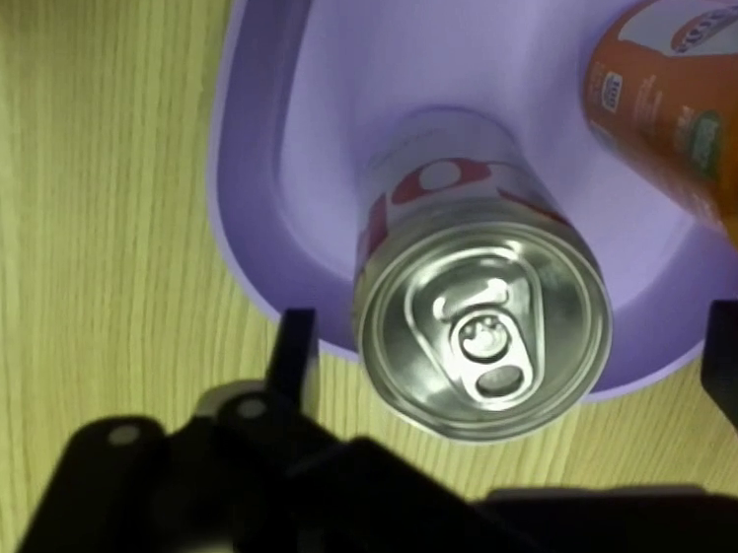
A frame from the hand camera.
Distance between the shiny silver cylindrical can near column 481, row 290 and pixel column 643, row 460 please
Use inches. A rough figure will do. 8in
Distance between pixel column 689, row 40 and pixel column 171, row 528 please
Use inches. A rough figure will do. 6in
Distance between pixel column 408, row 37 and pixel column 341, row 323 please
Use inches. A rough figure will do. 4in
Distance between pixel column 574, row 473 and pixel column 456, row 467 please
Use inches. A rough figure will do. 2in
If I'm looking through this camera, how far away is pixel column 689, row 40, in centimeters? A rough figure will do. 17cm
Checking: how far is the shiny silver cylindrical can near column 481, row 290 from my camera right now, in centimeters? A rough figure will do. 15cm
